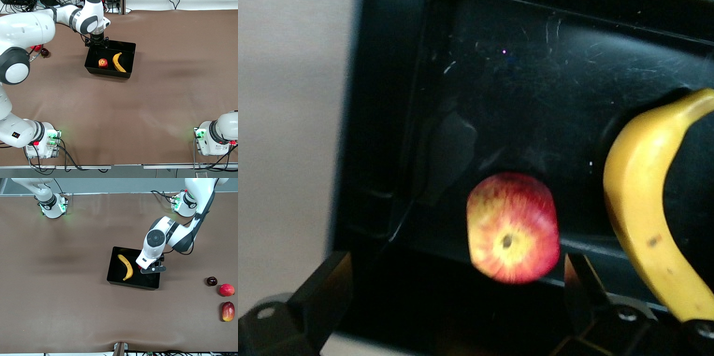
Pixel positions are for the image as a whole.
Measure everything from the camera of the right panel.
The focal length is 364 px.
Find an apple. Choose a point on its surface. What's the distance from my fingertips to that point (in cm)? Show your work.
Where the fingertips would meet: at (458, 272), depth ≈ 16.4 cm
Apple: at (513, 227), depth ≈ 23.4 cm
Ahead = object depth − fingertip depth = 23.4 − 16.4 = 7.0 cm
Right of the fingertips ≈ 3.1 cm
Down from the fingertips ≈ -0.3 cm
Straight-line distance = √(ahead² + right² + down²) = √(7.0² + 3.1² + (-0.3)²) = 7.7 cm
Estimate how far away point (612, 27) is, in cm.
25.9
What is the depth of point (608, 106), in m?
0.273
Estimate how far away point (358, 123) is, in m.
0.211
